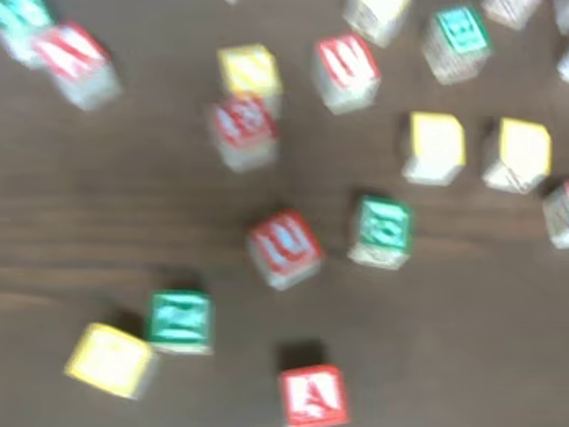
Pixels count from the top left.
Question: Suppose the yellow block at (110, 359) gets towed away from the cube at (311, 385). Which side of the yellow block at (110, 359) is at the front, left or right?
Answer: left

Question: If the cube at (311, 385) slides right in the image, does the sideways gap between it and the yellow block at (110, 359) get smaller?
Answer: no

